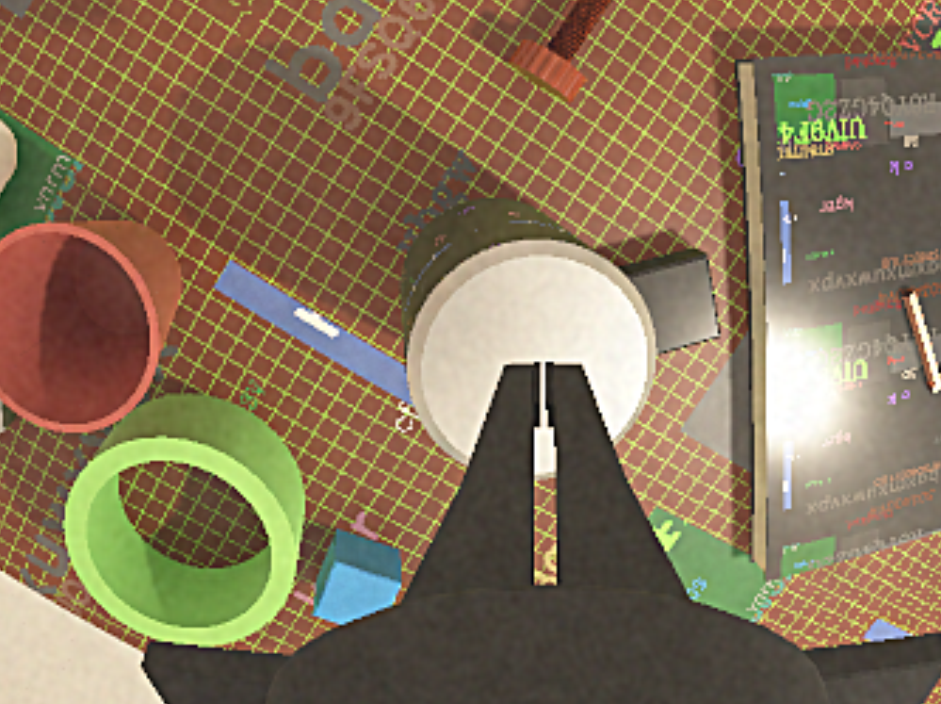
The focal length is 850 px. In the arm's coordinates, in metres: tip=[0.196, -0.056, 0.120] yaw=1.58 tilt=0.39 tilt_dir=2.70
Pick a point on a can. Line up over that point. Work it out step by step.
Can: at (515, 318)
Going straight down, the gripper lands at: (509, 315)
Gap right in the picture ≈ 0.001 m
Gap up in the picture ≈ -0.001 m
Picture right, in the arm's axes = (cos(yaw), sin(yaw)) = (cos(1.58), sin(1.58)) = (-0.009, 1.000)
Picture up, in the arm's axes = (-sin(yaw), cos(yaw)) = (-1.000, -0.009)
Move = gap right × picture right + gap up × picture up = 0.001 × (-0.009, 1.000) + (-0.001) × (-1.000, -0.009) = (0.001, 0.001) m
New position = tip + move = (0.196, -0.056) + (0.001, 0.001) = (0.197, -0.055) m
Distance to move = √(0.001² + 0.001²) = 0.001 m
Already lined up (within 0.02 m)? 0.001 < 0.02, so yes
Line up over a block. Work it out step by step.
Block: at (676, 298)
Going straight down, the gripper lands at: (509, 315)
Gap right in the picture ≈ 0.081 m
Gap up in the picture ≈ -0.022 m
Picture right, in the arm's axes = (cos(yaw), sin(yaw)) = (cos(1.58), sin(1.58)) = (-0.009, 1.000)
Picture up, in the arm's axes = (-sin(yaw), cos(yaw)) = (-1.000, -0.009)
Move = gap right × picture right + gap up × picture up = 0.081 × (-0.009, 1.000) + (-0.022) × (-1.000, -0.009) = (0.021, 0.081) m
New position = tip + move = (0.196, -0.056) + (0.021, 0.081) = (0.217, 0.025) m
Distance to move = √(0.021² + 0.081²) = 0.084 m
Already lined up (within 0.02 m)? 0.084 ≥ 0.02, so no
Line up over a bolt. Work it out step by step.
Bolt: at (575, 29)
Going straight down, the gripper lands at: (509, 315)
Gap right in the picture ≈ 0.040 m
Gap up in the picture ≈ 0.086 m
Picture right, in the arm's axes = (cos(yaw), sin(yaw)) = (cos(1.58), sin(1.58)) = (-0.009, 1.000)
Picture up, in the arm's axes = (-sin(yaw), cos(yaw)) = (-1.000, -0.009)
Move = gap right × picture right + gap up × picture up = 0.040 × (-0.009, 1.000) + 0.086 × (-1.000, -0.009) = (-0.086, 0.039) m
New position = tip + move = (0.196, -0.056) + (-0.086, 0.039) = (0.110, -0.017) m
Distance to move = √((-0.086)² + 0.039²) = 0.094 m
Already lined up (within 0.02 m)? 0.094 ≥ 0.02, so no
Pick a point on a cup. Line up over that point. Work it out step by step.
Cup: at (72, 320)
Going straight down, the gripper lands at: (509, 315)
Gap right in the picture ≈ -0.164 m
Gap up in the picture ≈ -0.018 m
Picture right, in the arm's axes = (cos(yaw), sin(yaw)) = (cos(1.58), sin(1.58)) = (-0.009, 1.000)
Picture up, in the arm's axes = (-sin(yaw), cos(yaw)) = (-1.000, -0.009)
Move = gap right × picture right + gap up × picture up = -0.164 × (-0.009, 1.000) + (-0.018) × (-1.000, -0.009) = (0.019, -0.164) m
New position = tip + move = (0.196, -0.056) + (0.019, -0.164) = (0.215, -0.220) m
Distance to move = √(0.019² + (-0.164)²) = 0.165 m
Already lined up (within 0.02 m)? 0.165 ≥ 0.02, so no
